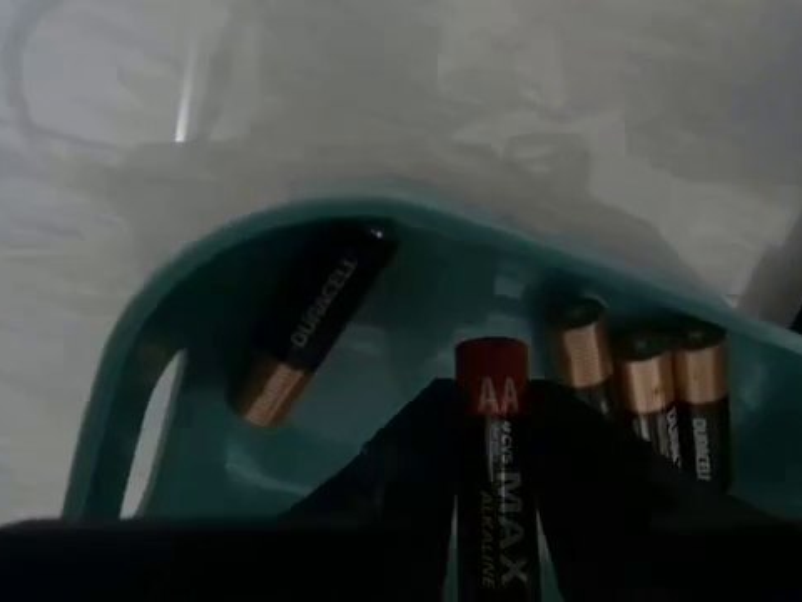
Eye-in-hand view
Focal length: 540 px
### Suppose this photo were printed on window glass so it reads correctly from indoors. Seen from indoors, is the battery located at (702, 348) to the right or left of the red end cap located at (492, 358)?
right

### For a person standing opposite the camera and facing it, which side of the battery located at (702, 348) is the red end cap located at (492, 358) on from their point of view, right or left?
right

